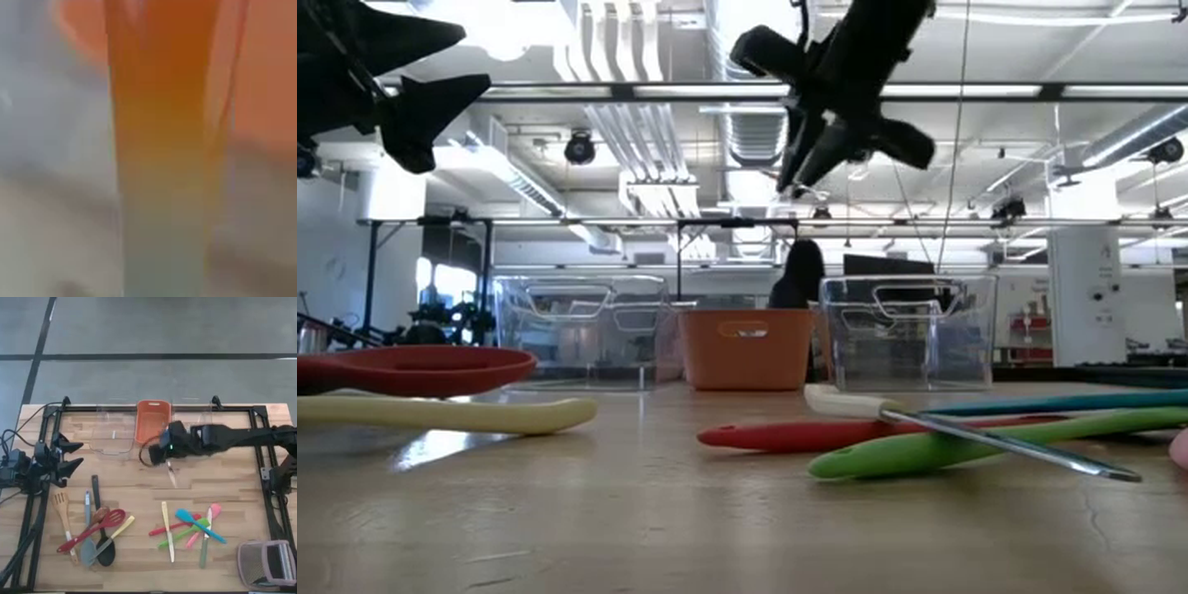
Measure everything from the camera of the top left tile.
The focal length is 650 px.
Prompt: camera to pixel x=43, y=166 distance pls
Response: 32.0 cm

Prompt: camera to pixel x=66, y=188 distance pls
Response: 31.3 cm

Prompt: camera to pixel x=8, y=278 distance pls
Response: 30.6 cm

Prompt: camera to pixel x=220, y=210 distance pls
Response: 29.3 cm

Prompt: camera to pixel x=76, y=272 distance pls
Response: 29.9 cm

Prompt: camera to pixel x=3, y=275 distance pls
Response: 30.7 cm

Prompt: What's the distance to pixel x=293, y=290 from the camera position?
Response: 27.4 cm

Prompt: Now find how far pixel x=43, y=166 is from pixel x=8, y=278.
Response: 5.7 cm

